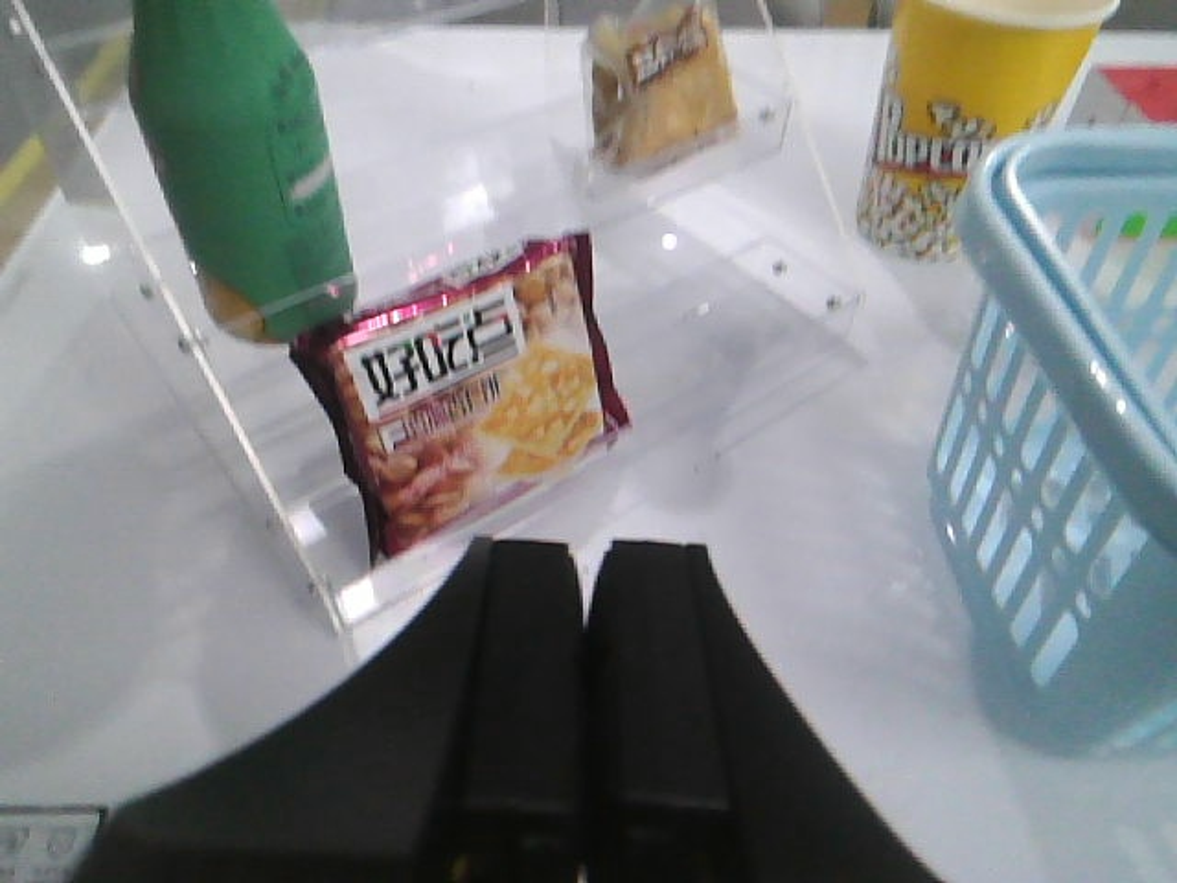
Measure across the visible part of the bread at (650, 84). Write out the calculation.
Physical span ≈ 7.5 cm
Opposite edges: (590, 91), (731, 76)
Span in pixels = √((731 − 590)² + (91 − 76)²) = 142 px
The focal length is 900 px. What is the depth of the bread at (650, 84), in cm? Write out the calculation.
Depth = focal length × physical span / span in pixels = 900 × 7.5 / 142 = 47.5 cm
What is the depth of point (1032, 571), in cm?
35.5
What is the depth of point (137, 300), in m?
0.561
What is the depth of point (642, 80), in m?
0.444
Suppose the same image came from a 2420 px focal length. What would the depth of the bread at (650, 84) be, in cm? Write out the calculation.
Depth = focal length × physical span / span in pixels = 2420 × 7.5 / 142 = 127.8 cm
